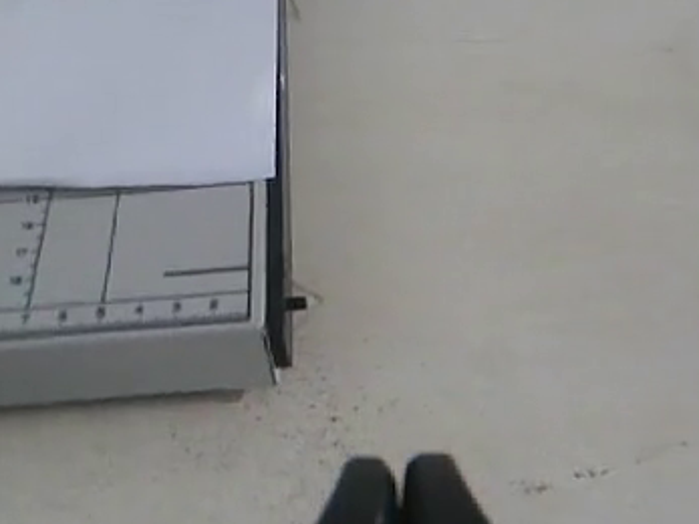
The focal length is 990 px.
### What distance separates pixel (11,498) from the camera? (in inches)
11 inches

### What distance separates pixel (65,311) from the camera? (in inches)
11 inches

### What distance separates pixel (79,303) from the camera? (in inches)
11 inches

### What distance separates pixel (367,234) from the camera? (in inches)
13 inches

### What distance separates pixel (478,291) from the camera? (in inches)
12 inches

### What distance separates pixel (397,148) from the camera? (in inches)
14 inches

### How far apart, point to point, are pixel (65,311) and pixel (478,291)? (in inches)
5 inches

